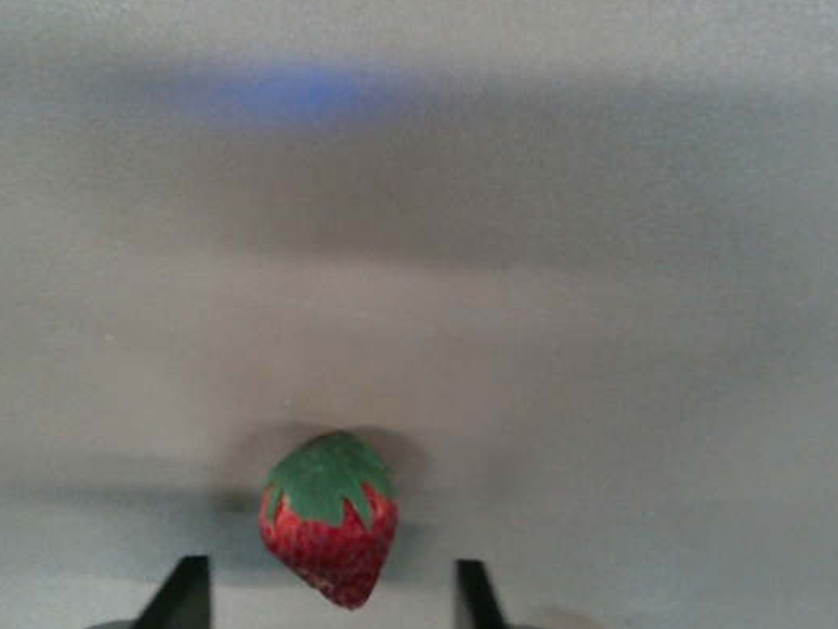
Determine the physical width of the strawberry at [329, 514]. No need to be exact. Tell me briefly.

Around 3 centimetres across.

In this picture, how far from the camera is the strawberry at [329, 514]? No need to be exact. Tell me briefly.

Roughly 13 centimetres.

